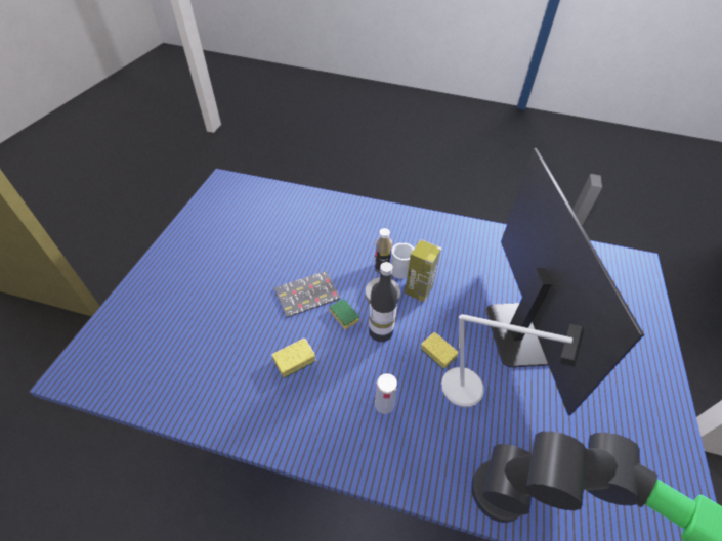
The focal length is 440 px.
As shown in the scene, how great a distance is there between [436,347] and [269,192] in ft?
3.066

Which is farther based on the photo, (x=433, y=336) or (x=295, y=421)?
(x=433, y=336)

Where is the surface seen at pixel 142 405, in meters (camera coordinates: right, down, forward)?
(-0.584, 0.361, 1.186)

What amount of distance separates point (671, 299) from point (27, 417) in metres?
3.086

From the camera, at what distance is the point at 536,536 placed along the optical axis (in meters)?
1.002

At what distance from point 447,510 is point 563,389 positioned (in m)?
0.404

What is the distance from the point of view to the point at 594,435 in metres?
0.957

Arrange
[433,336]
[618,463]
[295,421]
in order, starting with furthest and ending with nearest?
[433,336] → [295,421] → [618,463]

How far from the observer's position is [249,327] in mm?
1348

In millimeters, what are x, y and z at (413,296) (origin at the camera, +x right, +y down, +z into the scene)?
(169, 83, 1425)

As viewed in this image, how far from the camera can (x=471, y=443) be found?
1133 millimetres

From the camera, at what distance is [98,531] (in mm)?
1592

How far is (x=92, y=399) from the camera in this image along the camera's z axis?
119.5cm

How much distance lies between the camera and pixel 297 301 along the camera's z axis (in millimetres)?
1404

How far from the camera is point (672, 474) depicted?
109.1 cm

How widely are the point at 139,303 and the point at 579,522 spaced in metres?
1.349

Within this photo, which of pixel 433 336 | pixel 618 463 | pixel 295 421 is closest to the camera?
pixel 618 463

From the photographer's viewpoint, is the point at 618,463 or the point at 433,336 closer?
the point at 618,463

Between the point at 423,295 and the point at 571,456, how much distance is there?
2.148ft

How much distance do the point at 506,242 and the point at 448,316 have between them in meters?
0.304

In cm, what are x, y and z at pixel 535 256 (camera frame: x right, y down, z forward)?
(48.0, -4.0, 120.7)

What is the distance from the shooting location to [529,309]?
1.197 m
